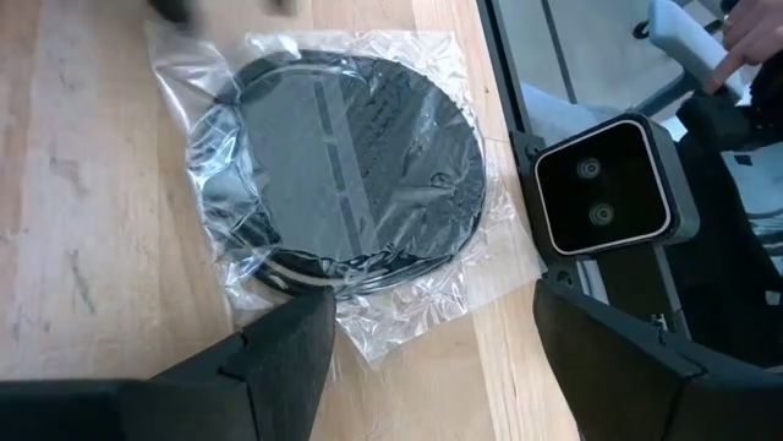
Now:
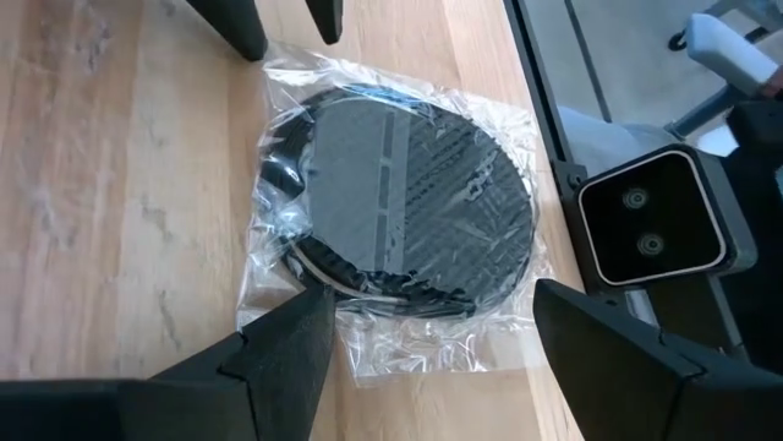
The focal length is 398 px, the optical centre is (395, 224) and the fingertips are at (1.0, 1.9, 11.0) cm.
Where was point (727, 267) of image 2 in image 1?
[671, 235]
